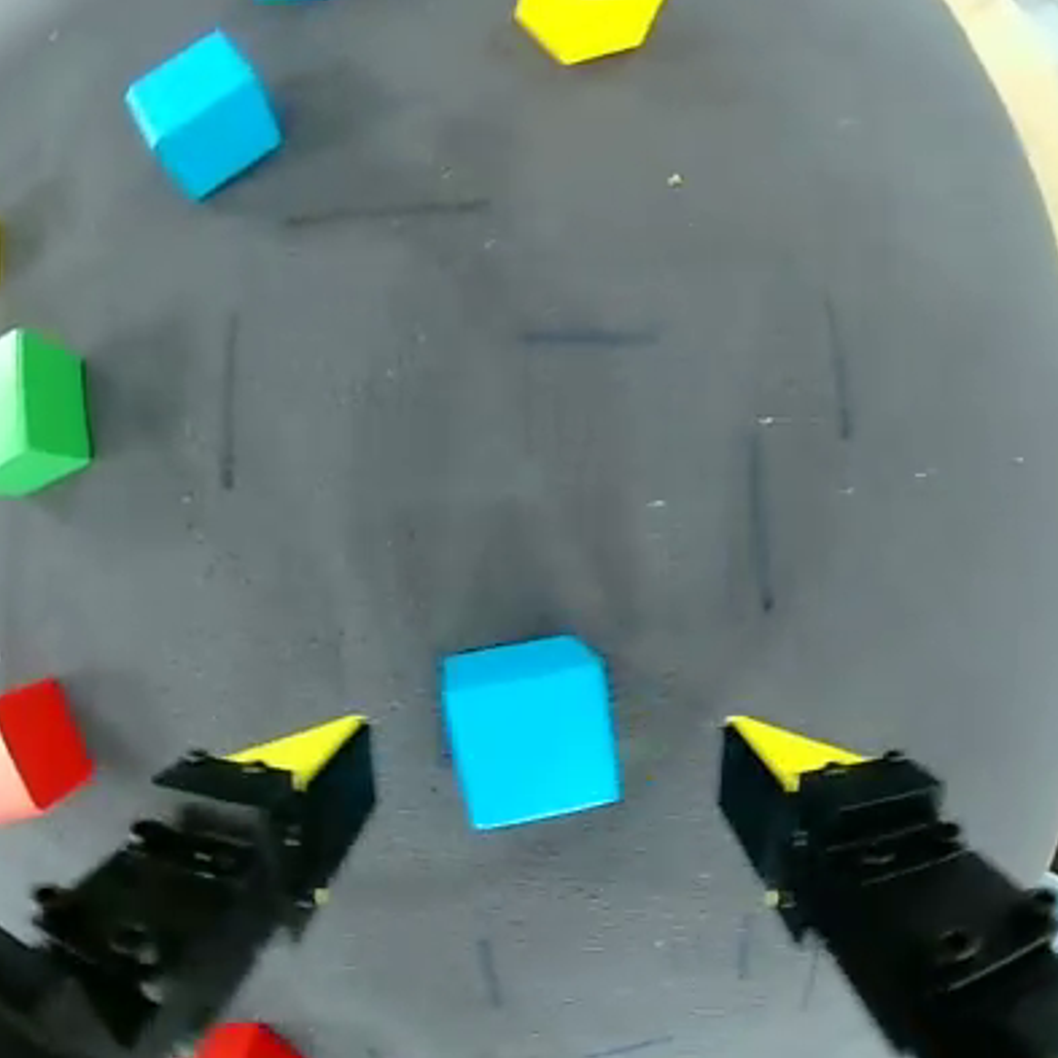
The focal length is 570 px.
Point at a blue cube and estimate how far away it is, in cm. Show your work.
Position in the image: (529, 703)
Edges: (449, 746), (609, 718)
Size in pixels = √((609 - 449)² + (746 - 718)²) = 162 px
Physical size ≈ 2.9 cm
Depth = focal length · physical size / size in pixels = 570 · 2.9 / 162 = 10.2 cm
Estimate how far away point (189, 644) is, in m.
0.112
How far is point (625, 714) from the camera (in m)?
0.131
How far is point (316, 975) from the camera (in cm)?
11.4
